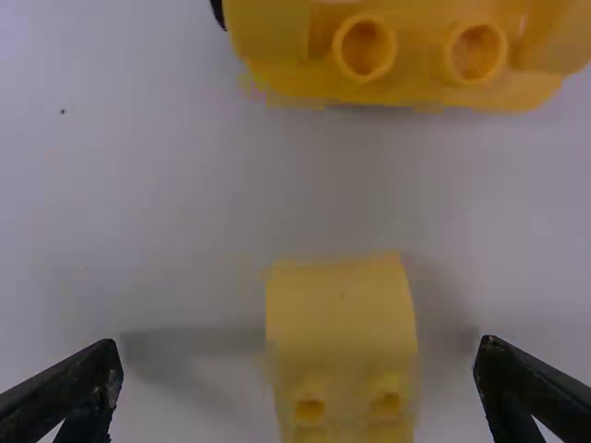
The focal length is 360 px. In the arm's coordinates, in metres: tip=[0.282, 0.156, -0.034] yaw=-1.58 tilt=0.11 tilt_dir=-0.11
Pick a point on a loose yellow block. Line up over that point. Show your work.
Loose yellow block: at (341, 309)
Spot straight below the gripper: (299, 358)
Error right in the image ≈ 0.009 m
Error up in the image ≈ 0.024 m
Image right, in the arm's axes = (cos(yaw), sin(yaw)) = (cos(-1.58), sin(-1.58)) = (-0.009, -1.000)
Image up, in the arm's axes = (-sin(yaw), cos(yaw)) = (1.000, -0.009)
Move = error right × image right + error up × image up = 0.009 × (-0.009, -1.000) + 0.024 × (1.000, -0.009) = (0.024, -0.009) m
New position = tip + move = (0.282, 0.156) + (0.024, -0.009) = (0.306, 0.147) m
Distance to move = √(0.024² + (-0.009)²) = 0.026 m
Lined up to begin with (within 0.02 m)? 0.026 ≥ 0.02, so no
